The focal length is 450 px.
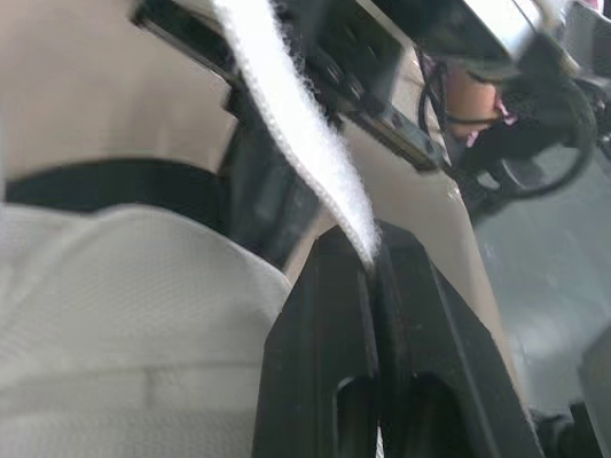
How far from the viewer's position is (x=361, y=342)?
0.06m

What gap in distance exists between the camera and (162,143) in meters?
0.21

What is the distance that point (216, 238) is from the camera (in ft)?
0.36

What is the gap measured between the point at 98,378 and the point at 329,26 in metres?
0.11

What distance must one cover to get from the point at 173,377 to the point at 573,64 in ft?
0.45

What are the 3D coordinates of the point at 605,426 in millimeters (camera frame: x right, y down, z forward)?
(173, 114, 256)

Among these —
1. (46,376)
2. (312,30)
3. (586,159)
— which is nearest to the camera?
(46,376)

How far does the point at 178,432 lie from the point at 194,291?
3.2 cm

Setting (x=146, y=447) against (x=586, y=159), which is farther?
(x=586, y=159)

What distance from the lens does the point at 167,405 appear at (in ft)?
0.27

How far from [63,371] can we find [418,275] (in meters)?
0.07

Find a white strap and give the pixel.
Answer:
(286, 118)

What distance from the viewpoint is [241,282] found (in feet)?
0.34

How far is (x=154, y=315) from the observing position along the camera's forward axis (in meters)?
0.10

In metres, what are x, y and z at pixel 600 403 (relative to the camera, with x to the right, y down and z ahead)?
(0.176, 0.104, 0.265)

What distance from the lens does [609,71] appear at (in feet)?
0.92

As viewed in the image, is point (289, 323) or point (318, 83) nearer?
point (289, 323)

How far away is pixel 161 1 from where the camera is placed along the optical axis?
139 millimetres
